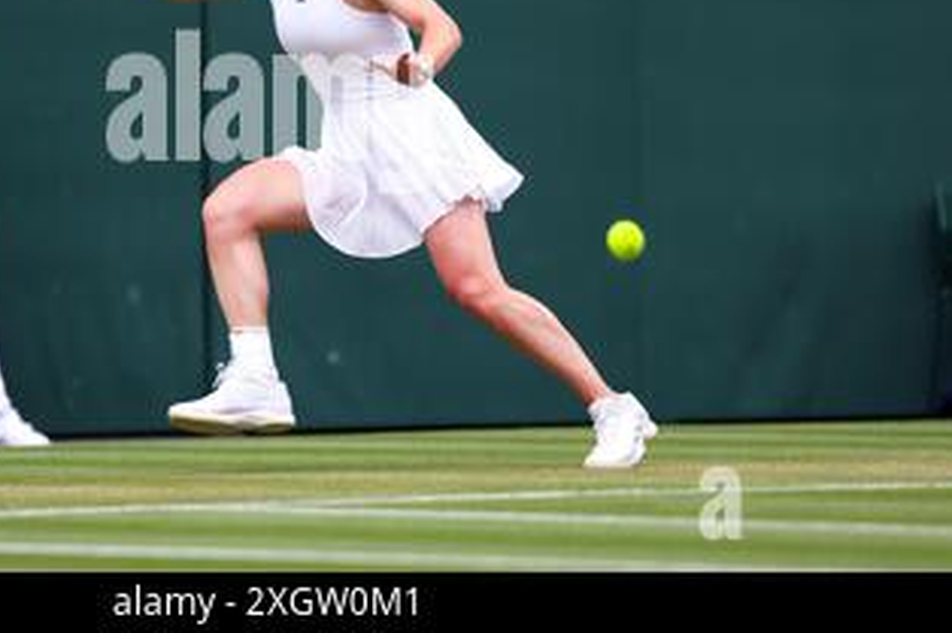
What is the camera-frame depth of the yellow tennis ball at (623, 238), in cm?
1643.8
